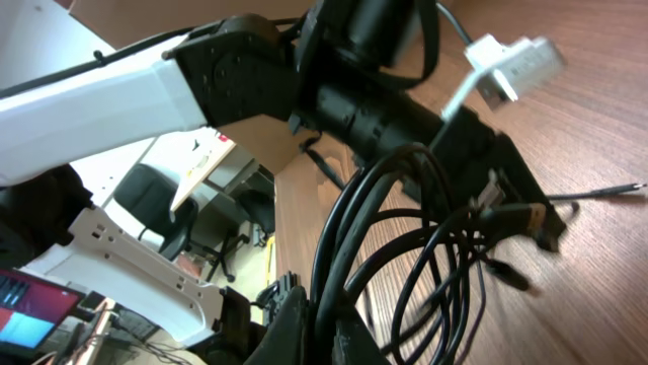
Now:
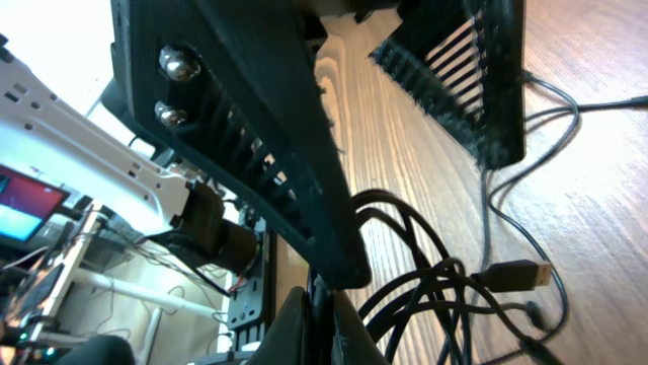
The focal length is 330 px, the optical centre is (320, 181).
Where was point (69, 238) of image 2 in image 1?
[80, 342]
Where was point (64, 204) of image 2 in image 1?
[78, 306]
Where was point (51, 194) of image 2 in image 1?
[67, 297]
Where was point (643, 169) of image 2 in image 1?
[614, 264]
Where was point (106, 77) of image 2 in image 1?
[121, 174]
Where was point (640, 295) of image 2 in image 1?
out of view
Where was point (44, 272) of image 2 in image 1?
out of view
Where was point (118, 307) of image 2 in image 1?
out of view
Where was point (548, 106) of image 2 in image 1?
hidden
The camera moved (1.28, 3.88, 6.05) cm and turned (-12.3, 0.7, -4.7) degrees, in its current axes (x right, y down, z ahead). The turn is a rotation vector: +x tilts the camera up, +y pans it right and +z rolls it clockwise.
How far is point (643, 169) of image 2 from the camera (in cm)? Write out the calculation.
Same point in image 1: (614, 264)
Lens distortion: small
Corrected for the turn = (614, 264) rotated by (12.3, -0.7, 4.7) degrees = (592, 213)
Parallax in x = 592 - 643 = -51 px
Pixels from centre = 592 - 320 = 272 px
Depth = (focal length * move right - pixels from centre * move ahead) / parallax = (330 * 1.28 - 272 * 6.05) / (-51) = (422.4 - 1645.6) / (-51) = -1223.2 / (-51) = 24.0 cm
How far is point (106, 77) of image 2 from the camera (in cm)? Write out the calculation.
Same point in image 1: (121, 174)
Lens distortion: small
Corrected for the turn = (121, 174) rotated by (12.3, -0.7, 4.7) degrees = (113, 84)
Parallax in x = 113 - 106 = 7 px, too small to triangulate
Depth: about 262.2 cm
